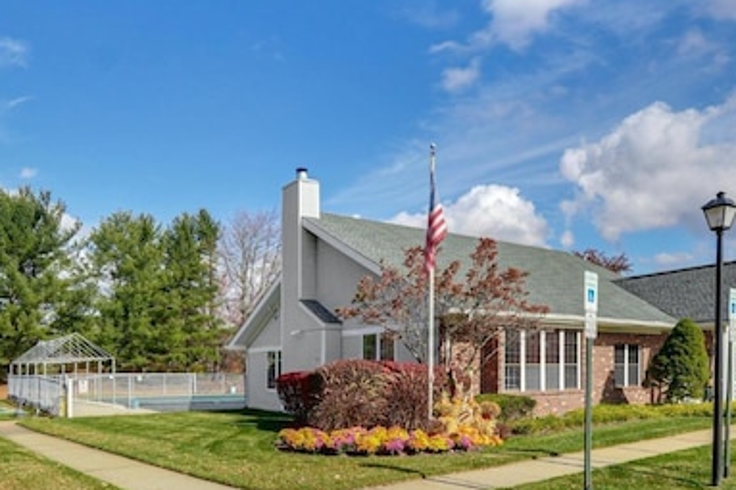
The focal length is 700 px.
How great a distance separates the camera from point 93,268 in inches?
1788

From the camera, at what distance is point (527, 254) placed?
25.4 m

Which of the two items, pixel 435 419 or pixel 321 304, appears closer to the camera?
pixel 435 419

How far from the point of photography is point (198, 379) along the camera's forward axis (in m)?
35.3

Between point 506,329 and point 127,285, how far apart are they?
103 ft

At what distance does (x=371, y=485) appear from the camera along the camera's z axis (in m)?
10.1

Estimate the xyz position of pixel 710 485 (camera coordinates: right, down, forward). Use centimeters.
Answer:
(495, 348, 1012)

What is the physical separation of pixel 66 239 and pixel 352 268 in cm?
3139

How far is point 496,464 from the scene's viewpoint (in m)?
11.7

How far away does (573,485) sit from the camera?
9.78 meters

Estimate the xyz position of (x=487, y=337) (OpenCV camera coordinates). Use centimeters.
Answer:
(285, 221, 1674)

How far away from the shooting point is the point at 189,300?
148ft

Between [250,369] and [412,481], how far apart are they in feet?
53.7

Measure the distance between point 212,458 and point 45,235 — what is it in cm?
3611

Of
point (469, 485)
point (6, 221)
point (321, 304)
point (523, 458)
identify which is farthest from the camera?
point (6, 221)

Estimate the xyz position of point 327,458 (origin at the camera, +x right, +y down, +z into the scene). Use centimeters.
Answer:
(-71, 380, 1254)

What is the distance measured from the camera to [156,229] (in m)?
46.7

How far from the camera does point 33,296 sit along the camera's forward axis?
41.4 metres

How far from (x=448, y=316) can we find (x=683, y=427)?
5983 millimetres

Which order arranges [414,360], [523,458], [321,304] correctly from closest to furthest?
[523,458] < [414,360] < [321,304]

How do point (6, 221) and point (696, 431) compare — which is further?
point (6, 221)

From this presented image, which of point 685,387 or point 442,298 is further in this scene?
point 685,387

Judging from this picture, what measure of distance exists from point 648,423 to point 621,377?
17.4ft
